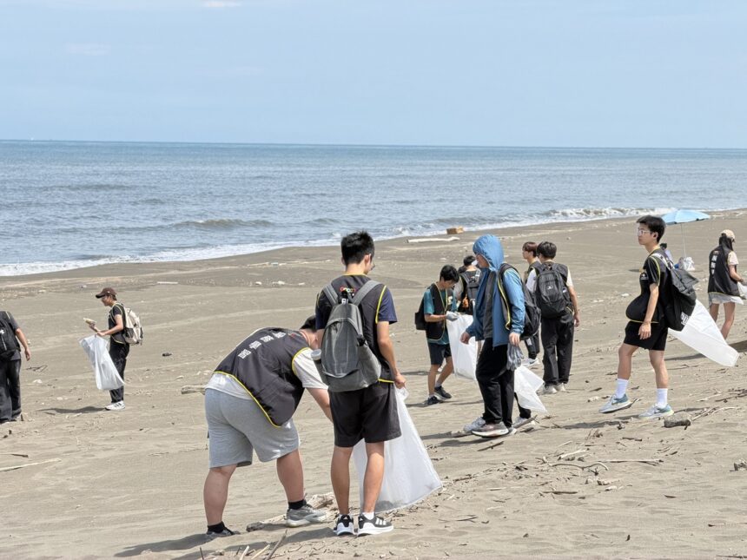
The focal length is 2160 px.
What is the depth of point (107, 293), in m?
28.930
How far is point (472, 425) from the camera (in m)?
18.745
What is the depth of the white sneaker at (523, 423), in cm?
1895.0
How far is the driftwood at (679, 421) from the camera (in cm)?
1810.0
